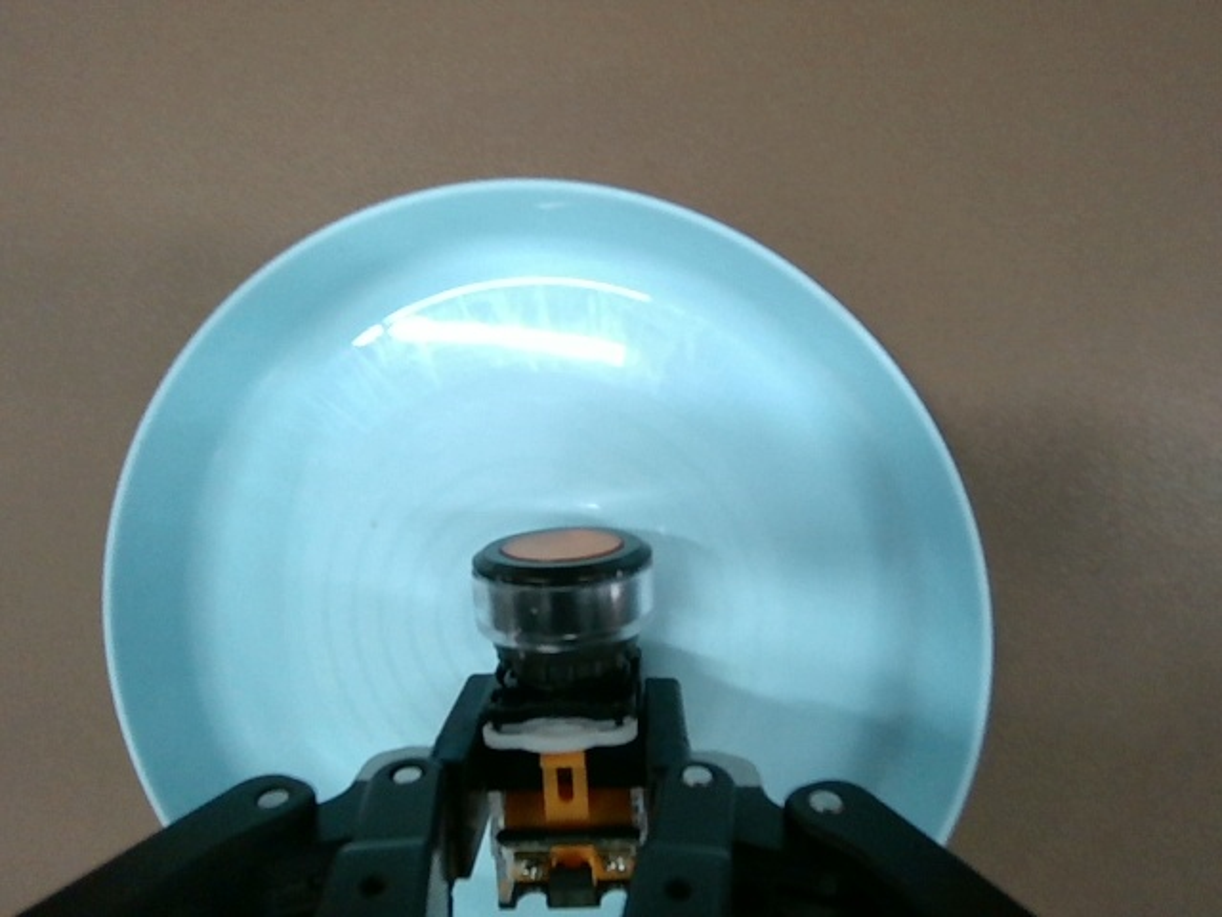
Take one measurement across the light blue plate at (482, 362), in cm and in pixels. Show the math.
Physical span ≈ 17.5 cm
Edge pixels: (119, 493), (970, 514)
Apparent span = sqrt((970 - 119)^2 + (514 - 493)^2) = 851 px
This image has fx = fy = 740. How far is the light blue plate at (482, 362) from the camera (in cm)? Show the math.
Distance from the camera = focal length * physical span / apparent span = 740 * 17.5 / 851 = 15.2 cm
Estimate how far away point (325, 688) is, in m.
0.171
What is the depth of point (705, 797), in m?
0.112
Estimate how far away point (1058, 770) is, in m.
0.161
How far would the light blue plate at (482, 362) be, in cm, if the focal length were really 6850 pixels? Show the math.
Distance from the camera = focal length * physical span / apparent span = 6850 * 17.5 / 851 = 140.9 cm
